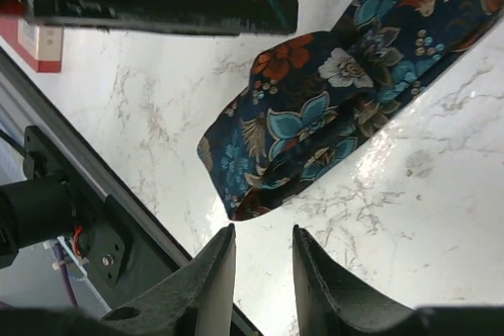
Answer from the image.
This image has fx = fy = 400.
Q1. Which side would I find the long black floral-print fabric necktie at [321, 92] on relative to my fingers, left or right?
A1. right

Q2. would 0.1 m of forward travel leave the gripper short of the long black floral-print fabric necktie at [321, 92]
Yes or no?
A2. No

